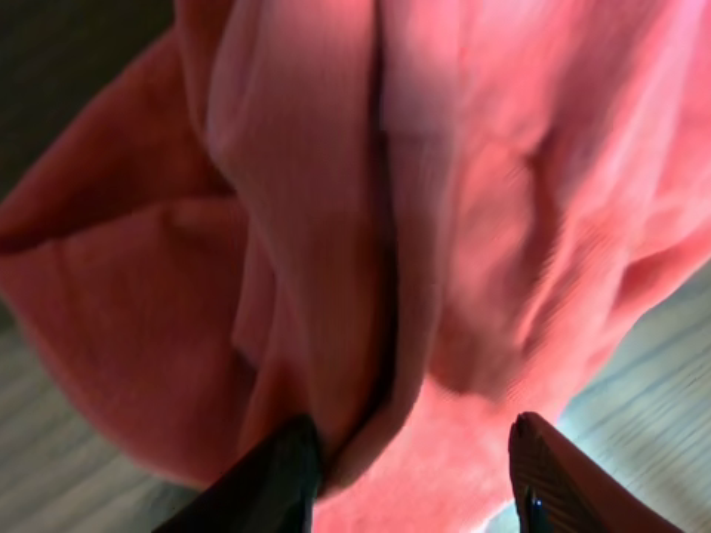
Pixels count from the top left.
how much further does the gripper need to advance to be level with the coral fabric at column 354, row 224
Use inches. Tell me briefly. Approximately 0.3 in.
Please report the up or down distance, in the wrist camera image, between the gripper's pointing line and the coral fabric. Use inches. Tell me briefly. Just 1.6 in up.
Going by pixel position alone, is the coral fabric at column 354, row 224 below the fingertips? No.
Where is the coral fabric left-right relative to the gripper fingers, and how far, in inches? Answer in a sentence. It's 0.4 in left.
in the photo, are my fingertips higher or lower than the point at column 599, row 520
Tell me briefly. The fingertips are higher in the photo.
